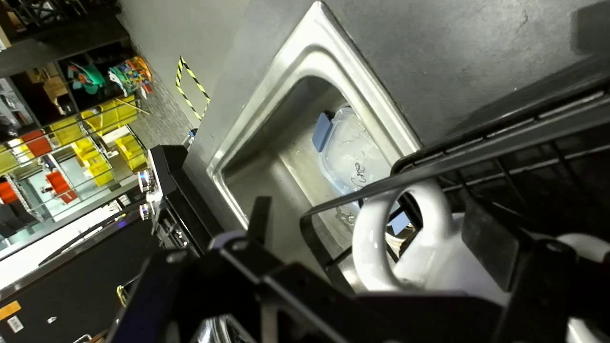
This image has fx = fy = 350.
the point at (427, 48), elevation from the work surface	0 centimetres
